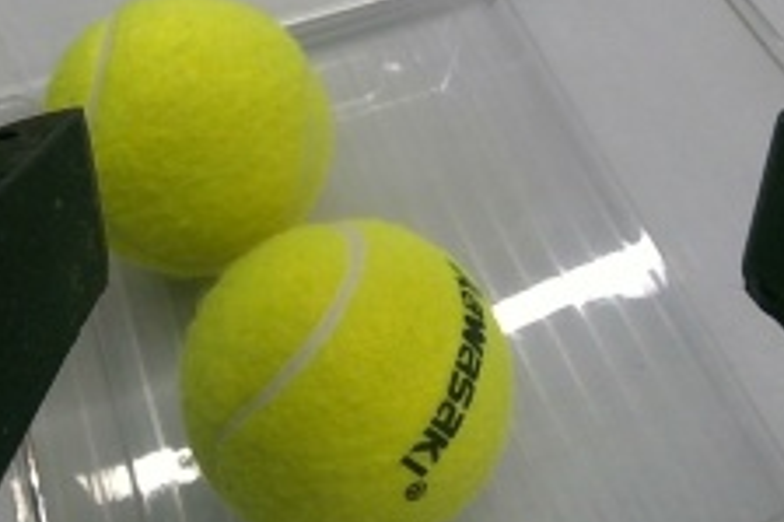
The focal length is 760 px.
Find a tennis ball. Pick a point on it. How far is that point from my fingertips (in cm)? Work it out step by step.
Where the fingertips would meet: pixel (410, 180), depth ≈ 10.8 cm
Tennis ball: pixel (344, 355), depth ≈ 13.3 cm
Forward = object depth - fingertip depth = 13.3 - 10.8 = 2.5 cm
Right of the fingertips ≈ -1.0 cm
Down from the fingertips ≈ 2.9 cm
Straight-line distance = √(forward² + right² + down²) = √(2.5² + (-1.0)² + 2.9²) = 4.0 cm
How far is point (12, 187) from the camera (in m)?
0.076
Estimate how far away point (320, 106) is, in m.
0.173
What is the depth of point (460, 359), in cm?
14.2
